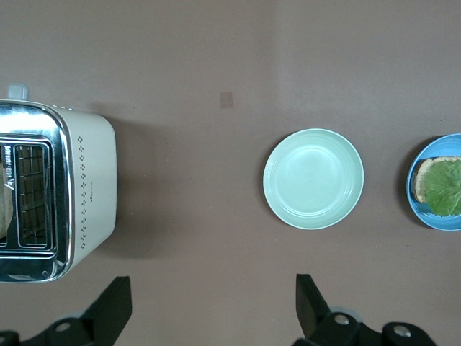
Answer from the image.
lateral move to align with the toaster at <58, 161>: 21.8 cm to the left
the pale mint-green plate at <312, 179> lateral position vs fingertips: 17.0 cm to the right
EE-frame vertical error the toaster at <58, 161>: 6.3 cm up
